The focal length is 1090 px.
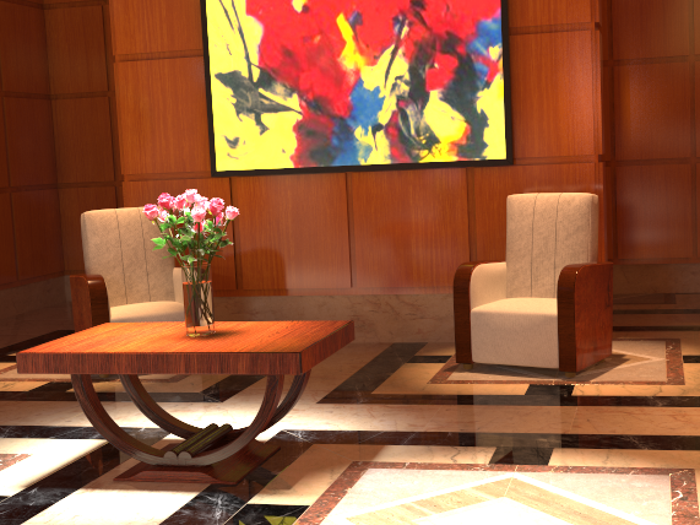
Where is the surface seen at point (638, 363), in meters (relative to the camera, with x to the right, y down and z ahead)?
(1.62, 0.57, 6.03)

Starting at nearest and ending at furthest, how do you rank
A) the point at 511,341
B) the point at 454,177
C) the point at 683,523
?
1. the point at 683,523
2. the point at 511,341
3. the point at 454,177

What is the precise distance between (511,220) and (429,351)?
1.01 metres

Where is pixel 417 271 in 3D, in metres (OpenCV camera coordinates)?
(0.44, 0.06, 6.98)

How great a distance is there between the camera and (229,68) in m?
7.11

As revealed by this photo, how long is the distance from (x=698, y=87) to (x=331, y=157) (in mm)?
3285

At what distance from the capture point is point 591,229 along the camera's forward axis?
6.07 metres

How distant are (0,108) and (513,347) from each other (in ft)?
17.6

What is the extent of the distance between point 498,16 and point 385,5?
714mm

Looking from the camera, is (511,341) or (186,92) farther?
(186,92)

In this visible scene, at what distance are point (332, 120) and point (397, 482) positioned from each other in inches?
132

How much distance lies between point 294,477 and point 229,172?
10.9 ft

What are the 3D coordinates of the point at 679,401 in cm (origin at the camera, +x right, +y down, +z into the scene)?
(157, 66, 510)

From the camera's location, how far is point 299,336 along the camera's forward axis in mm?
4317

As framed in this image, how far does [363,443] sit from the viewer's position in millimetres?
4689

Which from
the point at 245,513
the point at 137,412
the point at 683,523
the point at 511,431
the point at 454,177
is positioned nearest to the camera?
the point at 683,523

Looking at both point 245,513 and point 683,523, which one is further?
point 245,513

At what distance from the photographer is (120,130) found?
24.6ft

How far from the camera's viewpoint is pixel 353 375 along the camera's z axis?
612cm

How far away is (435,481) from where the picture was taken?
4.09 m

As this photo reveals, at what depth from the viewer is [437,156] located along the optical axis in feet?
22.3

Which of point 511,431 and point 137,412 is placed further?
point 137,412

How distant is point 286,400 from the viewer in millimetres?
4554
